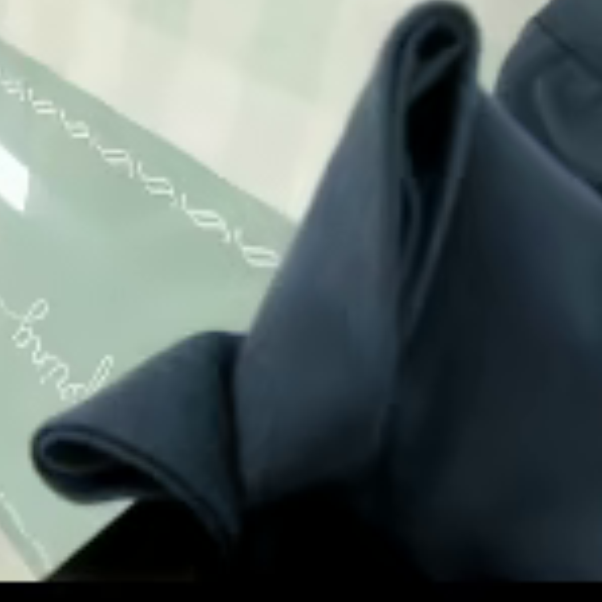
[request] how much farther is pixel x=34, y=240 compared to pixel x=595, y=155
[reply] Around 23.9 cm
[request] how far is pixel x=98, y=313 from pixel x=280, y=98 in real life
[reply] Around 15.9 cm
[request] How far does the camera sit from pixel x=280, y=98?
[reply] Around 30.8 cm
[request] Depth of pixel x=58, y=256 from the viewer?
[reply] Around 44.3 cm
